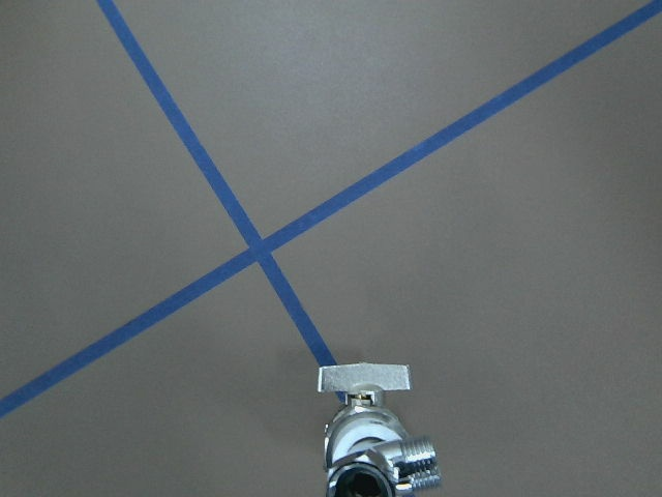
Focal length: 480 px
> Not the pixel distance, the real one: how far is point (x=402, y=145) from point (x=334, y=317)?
The distance is about 12.3 cm.
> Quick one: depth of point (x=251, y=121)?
32.7 cm, roughly.
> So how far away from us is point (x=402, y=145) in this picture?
Somewhere near 32.1 cm.
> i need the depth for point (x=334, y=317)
30.2 cm.
